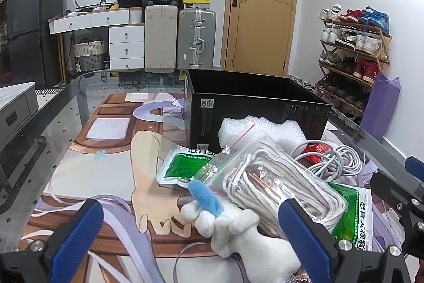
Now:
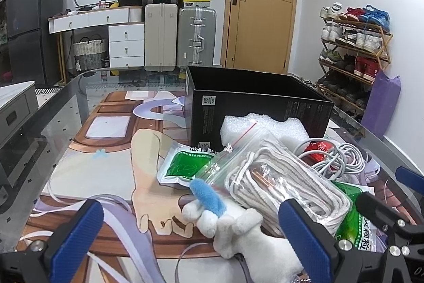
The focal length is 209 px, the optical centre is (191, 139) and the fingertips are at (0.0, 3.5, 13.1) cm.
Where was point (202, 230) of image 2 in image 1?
[200, 230]
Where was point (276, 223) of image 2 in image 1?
[272, 224]
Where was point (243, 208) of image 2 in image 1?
[240, 208]
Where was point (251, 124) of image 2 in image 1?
[249, 126]
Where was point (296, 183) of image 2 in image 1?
[292, 185]
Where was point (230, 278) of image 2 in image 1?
[227, 277]
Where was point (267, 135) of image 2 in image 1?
[264, 137]
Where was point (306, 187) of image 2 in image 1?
[302, 188]
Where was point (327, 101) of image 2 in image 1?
[325, 103]
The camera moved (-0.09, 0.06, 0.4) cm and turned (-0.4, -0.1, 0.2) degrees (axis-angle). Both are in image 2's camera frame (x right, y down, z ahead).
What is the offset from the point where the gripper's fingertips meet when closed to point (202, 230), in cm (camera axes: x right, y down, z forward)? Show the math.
Same point in image 1: (200, 230)
Lens distortion: small
Without the rotation = (200, 230) rotated by (0.4, 0.1, -0.2) degrees = (201, 228)
Parallax in y = 228 - 230 = -2 px, too small to triangulate
Estimated depth ≈ 12.5 cm
Right of the camera ≈ 0.7 cm
Down from the camera ≈ 5.8 cm
Offset = (right, down, depth) - fingertips = (0.7, 5.8, 12.5) - (0.0, 3.5, 13.1) = (0.7, 2.3, -0.6) cm
Between the fingers? no
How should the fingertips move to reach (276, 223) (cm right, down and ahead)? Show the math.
Same point in image 1: (272, 224)
Lens distortion: too large to triangulate
Estimated depth ≈ 12.5 cm
Right of the camera ≈ 5.7 cm
Down from the camera ≈ 5.7 cm
Offset = (right, down, depth) - fingertips = (5.7, 5.7, 12.5) - (0.0, 3.5, 13.1) = (5.7, 2.2, -0.6) cm
Between the fingers? no
